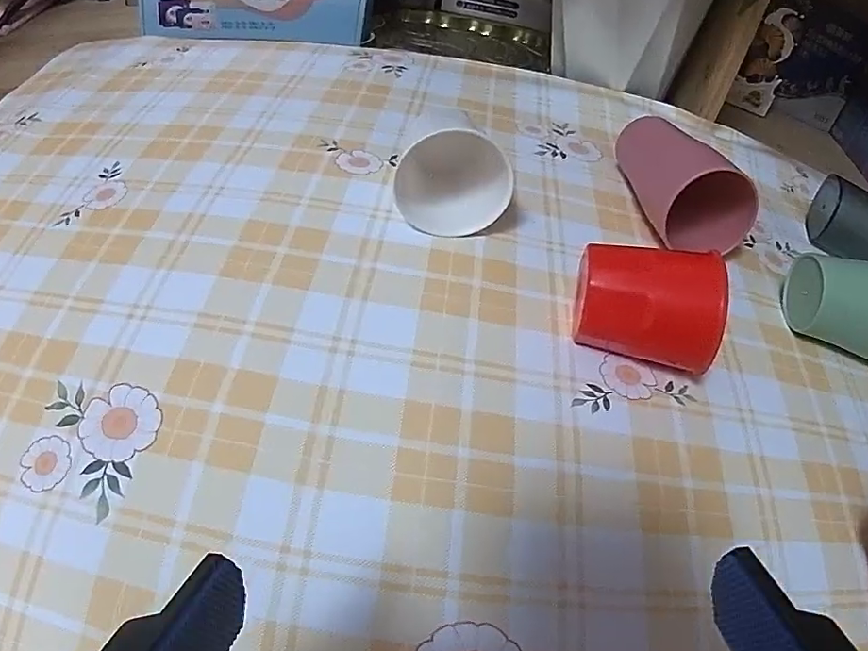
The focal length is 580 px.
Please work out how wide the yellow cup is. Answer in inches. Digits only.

Not found.

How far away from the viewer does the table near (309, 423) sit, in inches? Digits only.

9.3

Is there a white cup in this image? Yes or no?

Yes.

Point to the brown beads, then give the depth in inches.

Brown beads not visible.

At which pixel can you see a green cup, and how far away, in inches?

(861, 309), 12.2 inches

